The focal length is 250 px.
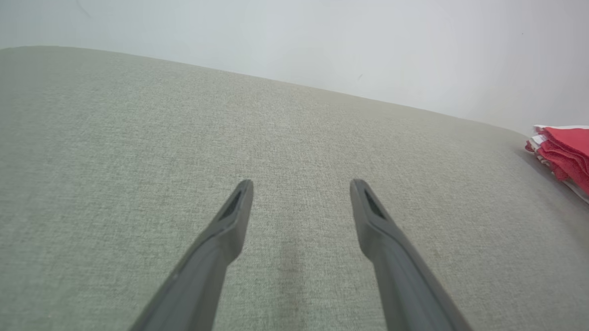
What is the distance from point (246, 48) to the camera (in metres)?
0.496

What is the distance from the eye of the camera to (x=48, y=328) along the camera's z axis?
10.1cm

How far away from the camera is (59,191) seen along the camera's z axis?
0.475ft

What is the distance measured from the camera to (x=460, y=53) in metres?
0.563

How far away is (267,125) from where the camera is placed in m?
0.244

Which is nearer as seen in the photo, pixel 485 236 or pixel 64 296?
pixel 64 296

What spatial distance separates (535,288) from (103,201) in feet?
1.027

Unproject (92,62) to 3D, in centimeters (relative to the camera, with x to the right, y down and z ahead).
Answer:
(-23.9, -12.2, 27.8)

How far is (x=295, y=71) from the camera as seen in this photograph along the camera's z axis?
54.0cm

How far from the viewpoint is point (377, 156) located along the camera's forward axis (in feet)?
0.822

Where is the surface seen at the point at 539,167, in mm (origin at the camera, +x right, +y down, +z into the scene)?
(371, 3, 353)

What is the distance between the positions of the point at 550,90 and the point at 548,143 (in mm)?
501

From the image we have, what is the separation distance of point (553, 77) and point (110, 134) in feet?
3.219

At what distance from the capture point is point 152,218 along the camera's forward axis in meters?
0.146

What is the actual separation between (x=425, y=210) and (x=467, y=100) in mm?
603

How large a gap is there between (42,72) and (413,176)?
1.298 ft

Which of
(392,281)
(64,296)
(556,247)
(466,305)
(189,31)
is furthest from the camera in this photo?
(189,31)

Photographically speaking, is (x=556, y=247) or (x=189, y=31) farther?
(x=189, y=31)

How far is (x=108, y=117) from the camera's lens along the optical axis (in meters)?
0.203

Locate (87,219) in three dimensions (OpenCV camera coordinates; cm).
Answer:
(-11.9, 3.1, 13.7)

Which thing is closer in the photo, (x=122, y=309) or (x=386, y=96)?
(x=122, y=309)

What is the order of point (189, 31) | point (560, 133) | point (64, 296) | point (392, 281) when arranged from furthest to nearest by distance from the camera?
point (189, 31)
point (560, 133)
point (64, 296)
point (392, 281)

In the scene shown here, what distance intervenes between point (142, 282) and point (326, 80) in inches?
20.97
